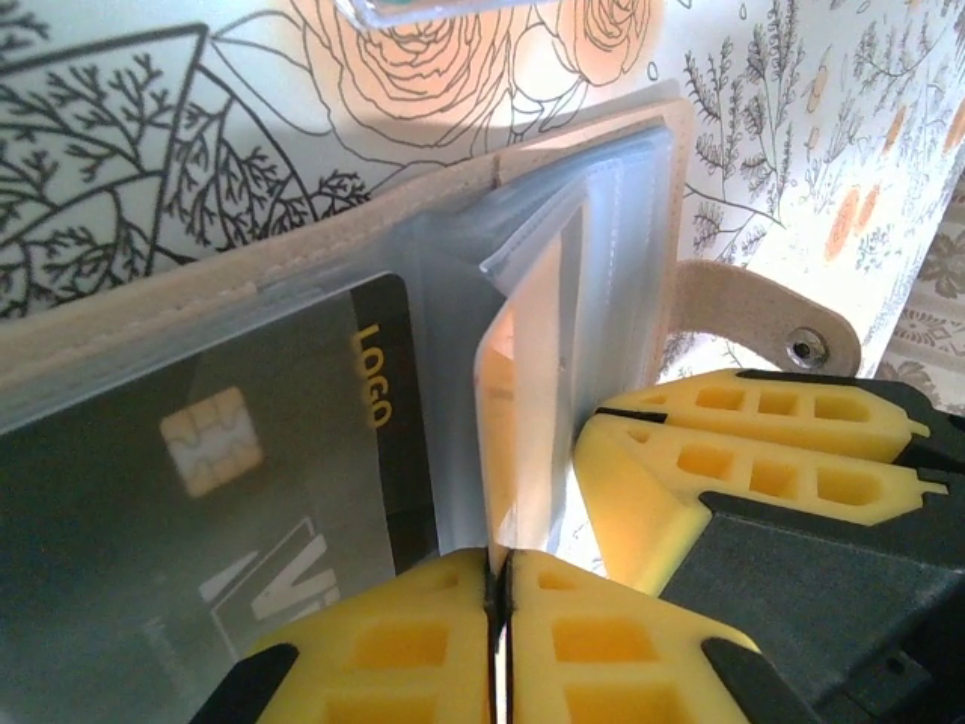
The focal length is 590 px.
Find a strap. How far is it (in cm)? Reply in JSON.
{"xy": [754, 309], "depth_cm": 13.9}
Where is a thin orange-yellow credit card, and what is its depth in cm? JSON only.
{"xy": [501, 415], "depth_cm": 8.8}
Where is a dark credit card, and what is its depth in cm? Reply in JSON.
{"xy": [226, 468], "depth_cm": 6.5}
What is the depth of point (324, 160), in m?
0.07
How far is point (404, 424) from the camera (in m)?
0.08
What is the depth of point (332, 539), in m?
0.08
